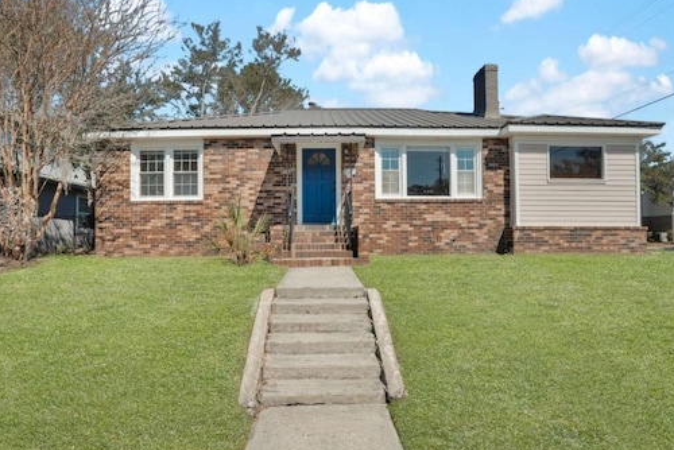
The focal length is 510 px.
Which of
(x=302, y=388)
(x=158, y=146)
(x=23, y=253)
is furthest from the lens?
(x=158, y=146)

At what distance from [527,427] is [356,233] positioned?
7169 millimetres

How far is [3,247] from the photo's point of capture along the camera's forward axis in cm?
1072

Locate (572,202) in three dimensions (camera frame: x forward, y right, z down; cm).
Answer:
(1330, 606, -57)

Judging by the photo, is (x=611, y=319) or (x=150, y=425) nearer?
(x=150, y=425)

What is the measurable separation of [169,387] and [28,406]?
1168 mm

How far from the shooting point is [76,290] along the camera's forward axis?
788 centimetres

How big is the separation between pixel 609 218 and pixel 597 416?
10.5 metres

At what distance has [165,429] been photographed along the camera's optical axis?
4.01 metres

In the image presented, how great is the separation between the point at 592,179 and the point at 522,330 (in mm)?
8825

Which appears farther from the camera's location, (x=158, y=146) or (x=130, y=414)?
(x=158, y=146)

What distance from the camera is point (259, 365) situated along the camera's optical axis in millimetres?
5168

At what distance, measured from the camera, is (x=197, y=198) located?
1279 centimetres

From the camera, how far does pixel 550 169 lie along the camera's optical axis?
43.7ft

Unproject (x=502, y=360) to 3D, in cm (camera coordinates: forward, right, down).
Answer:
(530, 171, 141)

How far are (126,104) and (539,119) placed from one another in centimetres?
1162

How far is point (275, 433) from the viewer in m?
4.13

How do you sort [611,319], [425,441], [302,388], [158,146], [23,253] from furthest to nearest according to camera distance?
[158,146] → [23,253] → [611,319] → [302,388] → [425,441]

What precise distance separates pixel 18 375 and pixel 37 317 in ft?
6.01

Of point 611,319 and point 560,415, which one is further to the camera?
point 611,319

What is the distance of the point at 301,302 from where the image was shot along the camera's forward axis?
269 inches

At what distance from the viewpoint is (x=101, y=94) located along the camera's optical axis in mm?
13473

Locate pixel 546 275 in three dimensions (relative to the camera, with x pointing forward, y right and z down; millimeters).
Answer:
(9019, 3676, 891)
